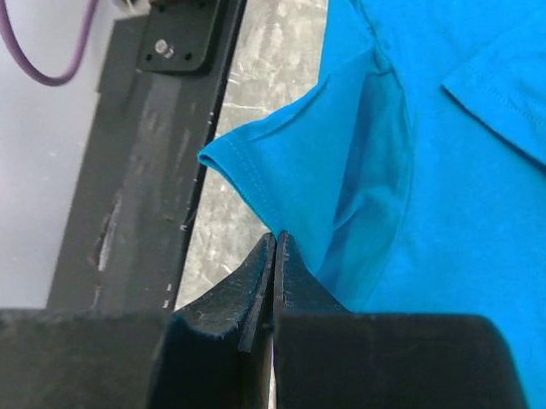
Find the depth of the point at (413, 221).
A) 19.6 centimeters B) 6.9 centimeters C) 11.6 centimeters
A) 19.6 centimeters
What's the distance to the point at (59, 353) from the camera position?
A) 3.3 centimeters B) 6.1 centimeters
A) 3.3 centimeters
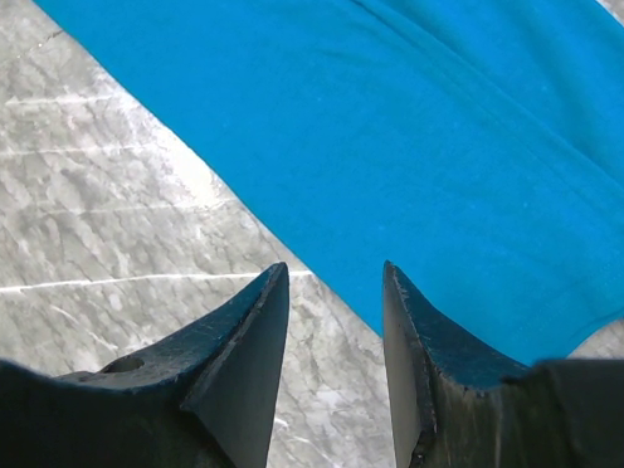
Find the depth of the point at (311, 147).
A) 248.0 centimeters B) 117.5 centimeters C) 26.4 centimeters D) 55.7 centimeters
C) 26.4 centimeters
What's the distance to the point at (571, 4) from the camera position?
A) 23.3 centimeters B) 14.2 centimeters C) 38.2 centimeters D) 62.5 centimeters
A) 23.3 centimeters
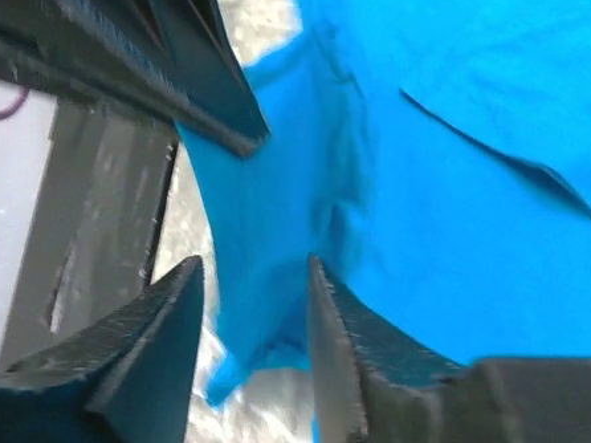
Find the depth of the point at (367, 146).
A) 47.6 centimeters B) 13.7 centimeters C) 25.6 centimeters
C) 25.6 centimeters
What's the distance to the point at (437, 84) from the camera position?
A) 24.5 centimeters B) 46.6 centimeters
A) 24.5 centimeters
